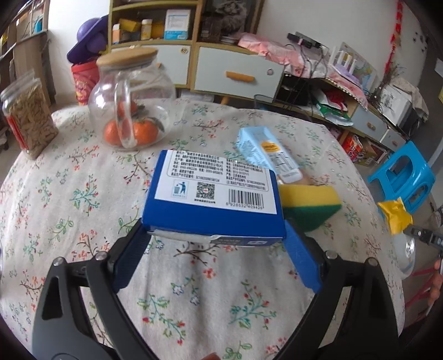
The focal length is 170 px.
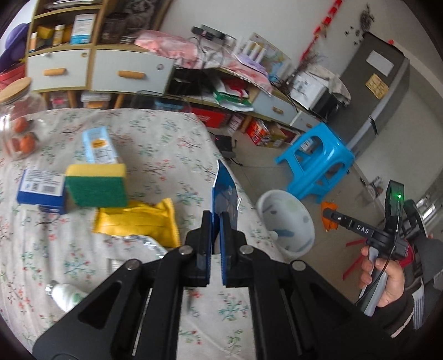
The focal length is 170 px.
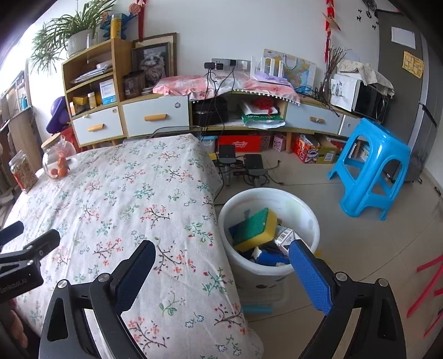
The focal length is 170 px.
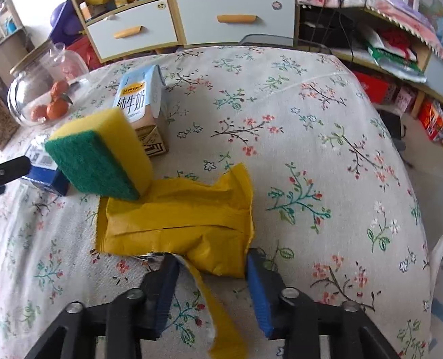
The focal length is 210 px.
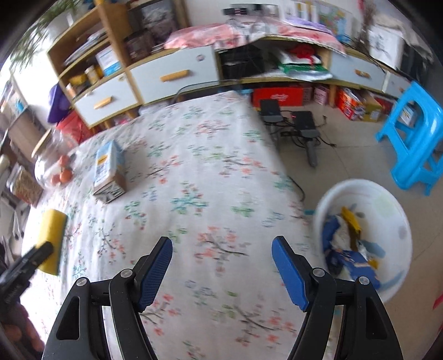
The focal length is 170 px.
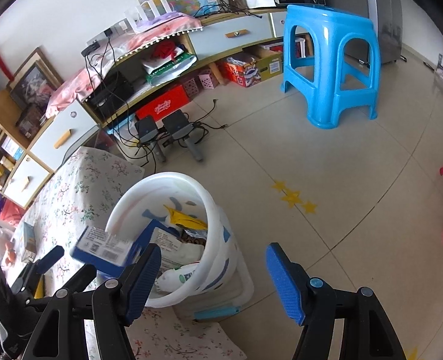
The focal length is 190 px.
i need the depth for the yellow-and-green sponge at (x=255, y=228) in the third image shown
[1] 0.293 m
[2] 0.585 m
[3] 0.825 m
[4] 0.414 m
[1]

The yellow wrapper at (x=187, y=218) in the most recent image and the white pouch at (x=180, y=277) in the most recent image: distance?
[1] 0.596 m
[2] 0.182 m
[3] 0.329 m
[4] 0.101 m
[4]

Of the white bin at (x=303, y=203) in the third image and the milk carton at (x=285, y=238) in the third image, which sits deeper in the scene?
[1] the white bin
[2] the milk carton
[1]

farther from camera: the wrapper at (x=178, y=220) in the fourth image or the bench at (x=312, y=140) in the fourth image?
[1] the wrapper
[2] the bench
[2]

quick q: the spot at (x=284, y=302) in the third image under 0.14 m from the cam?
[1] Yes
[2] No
[2]

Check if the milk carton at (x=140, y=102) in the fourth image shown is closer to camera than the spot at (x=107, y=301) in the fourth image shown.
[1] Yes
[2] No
[2]

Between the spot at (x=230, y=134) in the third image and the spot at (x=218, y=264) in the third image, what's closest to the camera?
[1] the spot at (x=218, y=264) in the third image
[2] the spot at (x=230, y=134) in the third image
[1]

